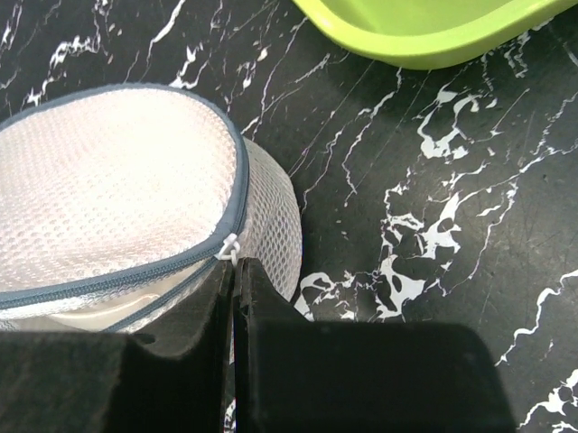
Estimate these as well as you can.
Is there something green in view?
Yes, at the top right.

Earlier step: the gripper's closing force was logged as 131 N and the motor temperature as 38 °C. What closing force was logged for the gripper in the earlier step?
The logged closing force was 131 N.

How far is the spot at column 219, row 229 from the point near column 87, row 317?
Roughly 57 mm.

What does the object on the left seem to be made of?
It seems to be made of mesh fabric.

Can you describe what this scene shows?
A white mesh pouch with a grey zipper lies on a black surface with white marble-like veins. Part of a bright green container is visible at the top right. The dark jaws of a gripper reach in from the bottom, at the edge of the pouch.

